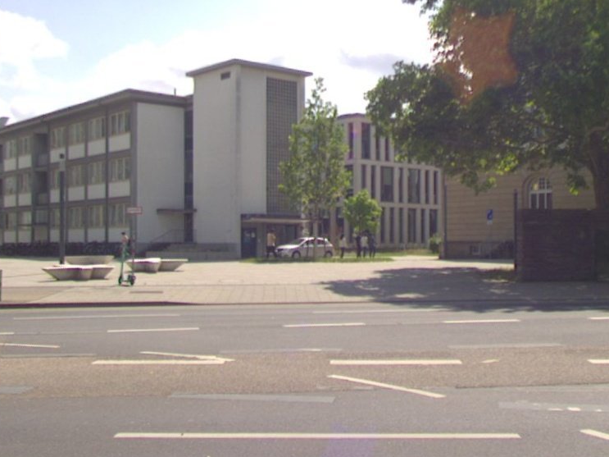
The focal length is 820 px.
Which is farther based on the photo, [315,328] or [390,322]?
[390,322]

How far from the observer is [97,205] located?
61.1 meters

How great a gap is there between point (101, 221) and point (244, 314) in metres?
45.0

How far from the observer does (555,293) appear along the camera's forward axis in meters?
23.7

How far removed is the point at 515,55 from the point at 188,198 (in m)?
38.0

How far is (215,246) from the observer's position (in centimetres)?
5596

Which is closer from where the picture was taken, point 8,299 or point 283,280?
point 8,299

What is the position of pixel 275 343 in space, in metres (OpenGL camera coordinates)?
(-0.40, -1.56, -11.44)

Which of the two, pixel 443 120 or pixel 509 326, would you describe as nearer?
pixel 509 326

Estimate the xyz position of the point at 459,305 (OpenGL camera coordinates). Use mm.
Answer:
(3985, -1913, -20932)

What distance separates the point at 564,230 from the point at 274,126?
3304cm

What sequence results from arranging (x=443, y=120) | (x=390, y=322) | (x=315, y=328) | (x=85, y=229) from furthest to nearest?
(x=85, y=229) > (x=443, y=120) > (x=390, y=322) > (x=315, y=328)

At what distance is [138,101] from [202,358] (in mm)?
49271

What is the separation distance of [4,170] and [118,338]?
68140 millimetres

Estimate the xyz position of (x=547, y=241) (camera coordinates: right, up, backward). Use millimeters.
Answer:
(7897, -412, -26412)

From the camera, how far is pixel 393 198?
7970 centimetres

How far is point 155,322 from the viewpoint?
15930mm

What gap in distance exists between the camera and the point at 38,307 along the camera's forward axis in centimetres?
1970

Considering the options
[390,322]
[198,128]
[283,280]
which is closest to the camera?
[390,322]

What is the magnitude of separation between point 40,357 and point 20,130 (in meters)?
65.4

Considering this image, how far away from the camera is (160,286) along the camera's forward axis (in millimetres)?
26064

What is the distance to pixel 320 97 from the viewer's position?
43.2 m

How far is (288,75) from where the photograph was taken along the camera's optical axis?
187 ft
